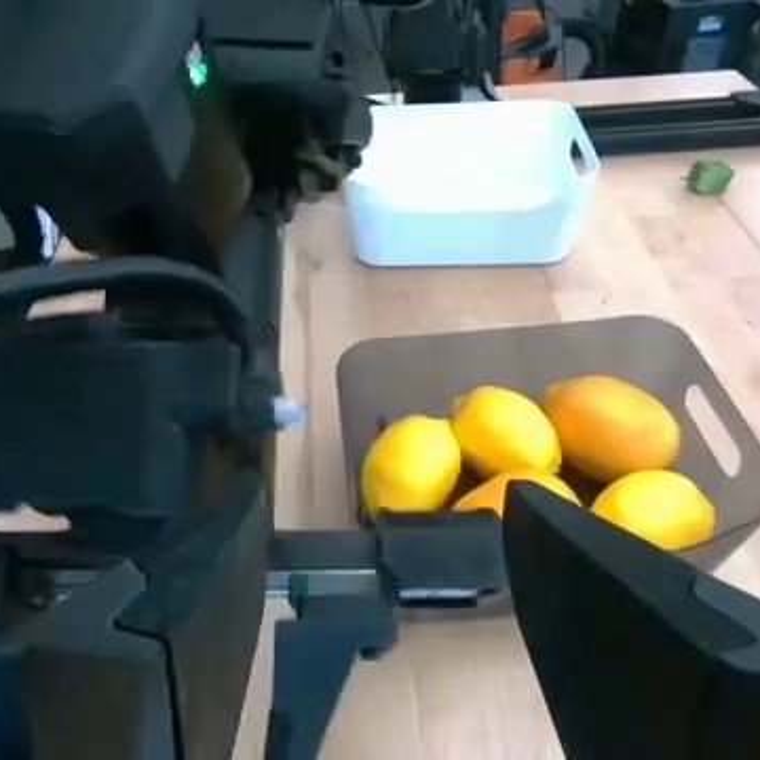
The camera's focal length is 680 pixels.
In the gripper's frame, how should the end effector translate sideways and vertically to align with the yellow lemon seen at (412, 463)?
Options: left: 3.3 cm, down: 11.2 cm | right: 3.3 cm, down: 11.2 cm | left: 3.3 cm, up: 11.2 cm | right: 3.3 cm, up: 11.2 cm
right: 3.3 cm, down: 11.2 cm
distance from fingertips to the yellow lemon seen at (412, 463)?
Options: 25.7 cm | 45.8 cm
25.7 cm
